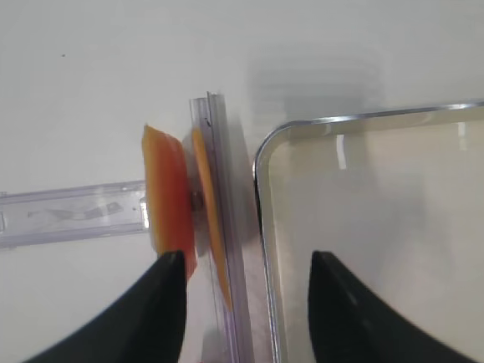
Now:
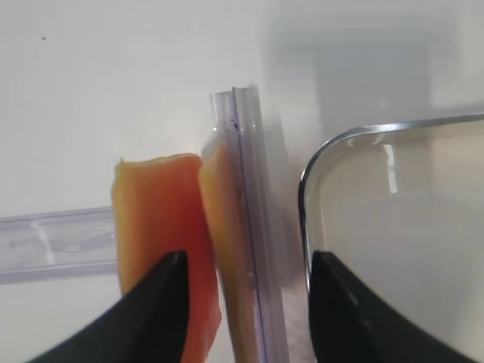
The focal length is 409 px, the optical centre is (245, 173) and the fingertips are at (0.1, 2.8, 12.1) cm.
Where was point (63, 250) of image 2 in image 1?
[71, 218]
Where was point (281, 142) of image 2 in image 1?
[241, 136]
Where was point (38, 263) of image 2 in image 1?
[51, 229]
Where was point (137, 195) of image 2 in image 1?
[156, 155]
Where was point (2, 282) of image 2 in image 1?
[19, 245]
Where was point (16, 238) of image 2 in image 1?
[32, 209]
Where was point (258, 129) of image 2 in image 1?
[224, 126]
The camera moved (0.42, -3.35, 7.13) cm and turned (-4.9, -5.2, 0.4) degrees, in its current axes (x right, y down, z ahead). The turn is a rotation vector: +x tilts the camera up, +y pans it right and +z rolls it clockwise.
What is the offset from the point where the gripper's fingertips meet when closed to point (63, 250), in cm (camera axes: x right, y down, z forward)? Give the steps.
Same point in image 1: (71, 218)
Lens distortion: small
Corrected for the turn = (71, 218) rotated by (4.9, 5.2, -0.4) degrees = (114, 183)
Disparity in y = 183 - 250 = -67 px
Pixels from centre = 183 - 173 = 10 px
Depth = (focal length · move down - pixels from centre · move ahead) / disparity = (409 · (-3.35) - 10 · 7.13) / (-67) = (-1370.15 - 71.3) / (-67) = -1441.45 / (-67) = 21.5 cm
Right of the camera = (x - centre x) · depth / focal length = (63 - 245) · 21.5 / 409 = -9.6 cm
Down from the camera = (y - centre y) · depth / focal length = (250 - 173) · 21.5 / 409 = 4.0 cm
From the fingertips = (right, down, depth) - fingertips = (-9.6, 4.0, 21.5) - (0.1, 2.8, 12.1) = (-9.7, 1.2, 9.4) cm
Between the fingers? no
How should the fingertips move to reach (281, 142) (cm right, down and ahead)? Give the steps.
Same point in image 1: (241, 136)
Lens distortion: small
Corrected for the turn = (241, 136) rotated by (4.9, 5.2, -0.4) degrees = (278, 100)
Disparity in y = 100 - 142 = -42 px
Pixels from centre = 100 - 173 = -73 px
Depth = (focal length · move down - pixels from centre · move ahead) / disparity = (409 · (-3.35) - (-73) · 7.13) / (-42) = (-1370.15 - (-520.49)) / (-42) = -849.66 / (-42) = 20.2 cm
Right of the camera = (x - centre x) · depth / focal length = (281 - 245) · 20.2 / 409 = 1.8 cm
Down from the camera = (y - centre y) · depth / focal length = (142 - 173) · 20.2 / 409 = -1.5 cm
From the fingertips = (right, down, depth) - fingertips = (1.8, -1.5, 20.2) - (0.1, 2.8, 12.1) = (1.7, -4.3, 8.1) cm
Between the fingers? no
